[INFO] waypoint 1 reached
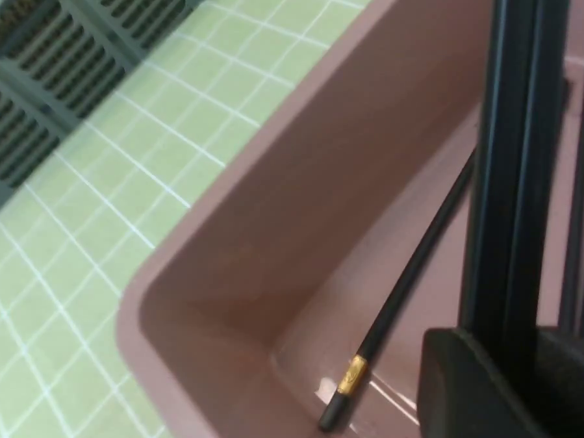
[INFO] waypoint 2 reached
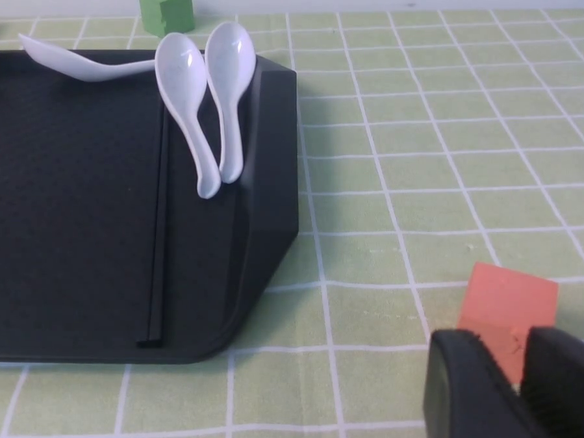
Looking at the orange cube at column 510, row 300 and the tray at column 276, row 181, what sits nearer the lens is the orange cube.
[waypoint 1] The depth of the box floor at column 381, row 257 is 29 cm.
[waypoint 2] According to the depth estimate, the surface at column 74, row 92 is 47 cm from the camera.
